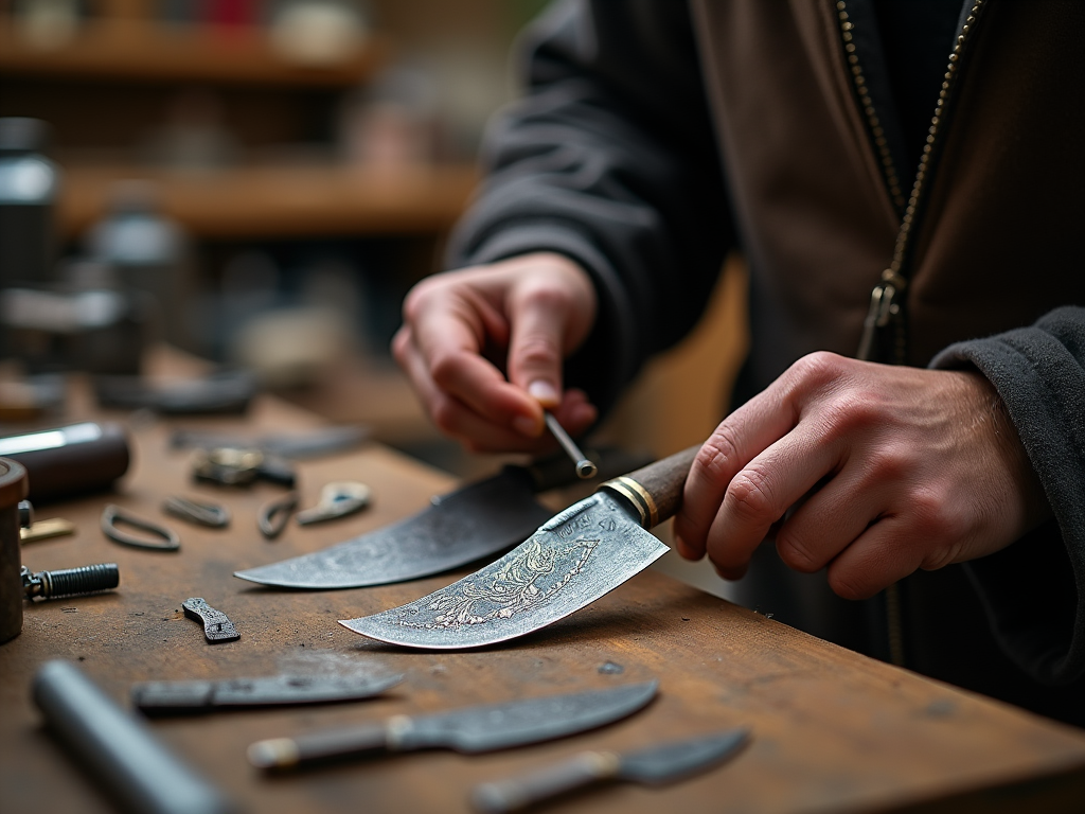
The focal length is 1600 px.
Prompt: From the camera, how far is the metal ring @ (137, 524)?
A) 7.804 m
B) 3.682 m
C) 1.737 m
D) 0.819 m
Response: D)

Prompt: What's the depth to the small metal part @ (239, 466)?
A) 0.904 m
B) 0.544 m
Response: A)

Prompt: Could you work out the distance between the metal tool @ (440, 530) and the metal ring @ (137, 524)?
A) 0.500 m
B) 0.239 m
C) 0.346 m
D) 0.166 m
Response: D)

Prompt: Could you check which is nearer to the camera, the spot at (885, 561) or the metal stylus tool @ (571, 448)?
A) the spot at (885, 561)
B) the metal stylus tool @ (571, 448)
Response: A)

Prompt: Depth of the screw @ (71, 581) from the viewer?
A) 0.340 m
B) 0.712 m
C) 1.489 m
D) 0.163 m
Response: B)

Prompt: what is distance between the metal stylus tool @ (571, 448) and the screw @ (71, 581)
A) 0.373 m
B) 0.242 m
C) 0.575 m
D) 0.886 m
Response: B)

